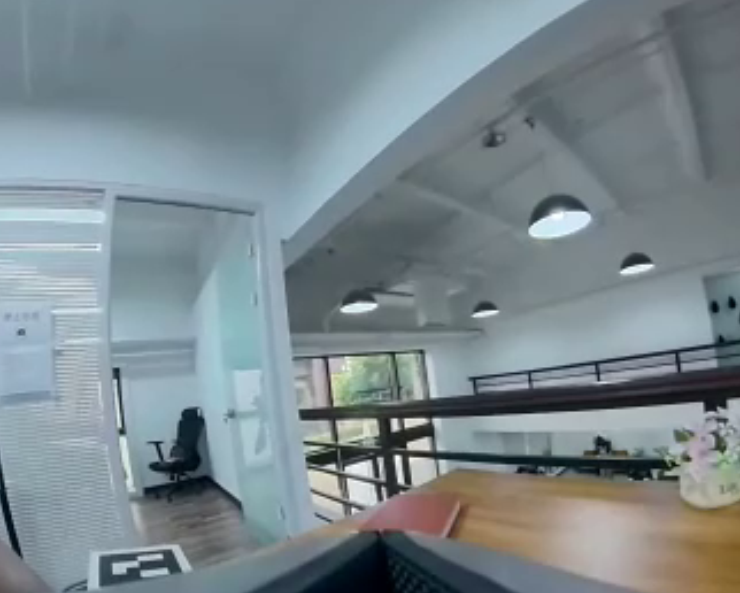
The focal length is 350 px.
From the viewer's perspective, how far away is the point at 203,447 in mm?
4216

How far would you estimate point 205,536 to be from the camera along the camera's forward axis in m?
2.406

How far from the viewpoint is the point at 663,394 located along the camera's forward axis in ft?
2.350

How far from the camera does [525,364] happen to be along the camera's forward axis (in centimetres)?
671.9

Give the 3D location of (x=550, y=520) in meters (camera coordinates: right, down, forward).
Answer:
(0.355, 0.427, 0.535)

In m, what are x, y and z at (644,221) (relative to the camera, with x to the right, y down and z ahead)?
(4.439, -1.404, 4.825)

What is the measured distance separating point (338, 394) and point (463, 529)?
5.730 metres

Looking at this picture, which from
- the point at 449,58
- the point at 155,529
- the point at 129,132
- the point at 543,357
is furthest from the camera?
the point at 543,357

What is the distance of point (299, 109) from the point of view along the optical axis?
99.35 inches

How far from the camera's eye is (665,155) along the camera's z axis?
376.3cm

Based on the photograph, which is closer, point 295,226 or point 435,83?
point 435,83

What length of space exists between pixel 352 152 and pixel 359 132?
4.57 inches

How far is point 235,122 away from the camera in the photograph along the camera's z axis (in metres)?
2.470

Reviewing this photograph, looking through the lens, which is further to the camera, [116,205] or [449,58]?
[116,205]

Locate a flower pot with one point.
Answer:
[711,460]

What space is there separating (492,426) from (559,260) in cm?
348.0

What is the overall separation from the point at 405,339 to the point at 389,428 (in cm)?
504.2

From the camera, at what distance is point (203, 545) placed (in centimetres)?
223.3
